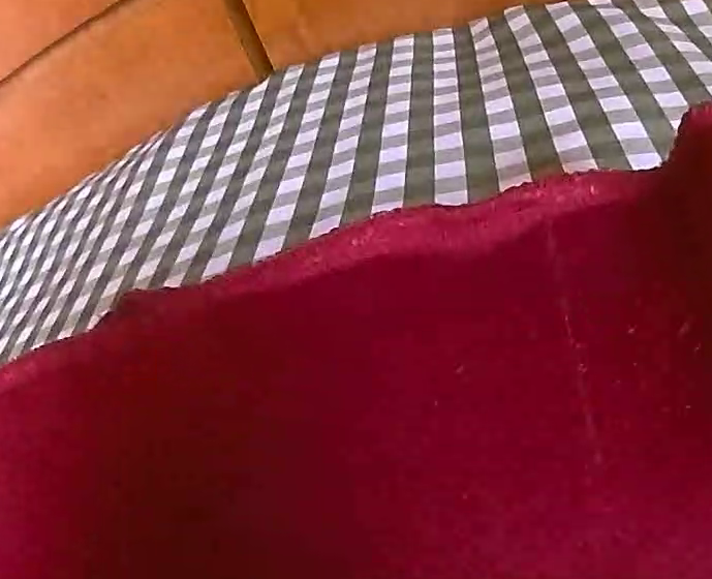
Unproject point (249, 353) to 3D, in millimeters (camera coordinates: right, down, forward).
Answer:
(-34, 19, 201)

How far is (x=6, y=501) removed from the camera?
0.657ft

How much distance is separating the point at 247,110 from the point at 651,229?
0.38m

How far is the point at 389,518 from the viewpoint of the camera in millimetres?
142

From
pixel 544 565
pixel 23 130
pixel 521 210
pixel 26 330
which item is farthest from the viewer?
pixel 23 130

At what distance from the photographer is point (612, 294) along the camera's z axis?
0.16 meters

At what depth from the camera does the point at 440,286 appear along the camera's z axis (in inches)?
7.44

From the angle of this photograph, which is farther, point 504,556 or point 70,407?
point 70,407

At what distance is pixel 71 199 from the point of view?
0.56m

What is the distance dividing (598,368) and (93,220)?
444 millimetres

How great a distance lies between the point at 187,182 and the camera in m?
0.45

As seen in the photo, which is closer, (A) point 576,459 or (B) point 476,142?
(A) point 576,459

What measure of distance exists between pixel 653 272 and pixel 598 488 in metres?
0.07

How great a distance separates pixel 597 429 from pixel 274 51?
47.1 centimetres

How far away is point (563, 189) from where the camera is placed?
0.20 m

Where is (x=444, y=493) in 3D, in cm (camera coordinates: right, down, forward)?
(2.0, 4.7, 14.1)

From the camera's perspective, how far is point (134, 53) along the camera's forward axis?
528 millimetres

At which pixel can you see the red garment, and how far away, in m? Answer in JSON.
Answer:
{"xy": [437, 473], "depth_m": 0.146}
